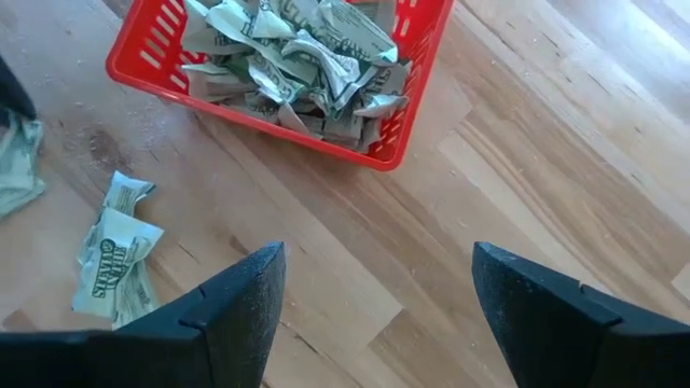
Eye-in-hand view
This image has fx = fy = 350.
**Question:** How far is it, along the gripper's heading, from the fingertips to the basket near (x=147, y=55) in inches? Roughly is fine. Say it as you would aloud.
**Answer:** four inches

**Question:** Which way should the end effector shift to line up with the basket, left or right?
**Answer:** left

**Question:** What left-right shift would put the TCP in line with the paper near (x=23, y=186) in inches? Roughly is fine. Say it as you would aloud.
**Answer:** left: nine inches

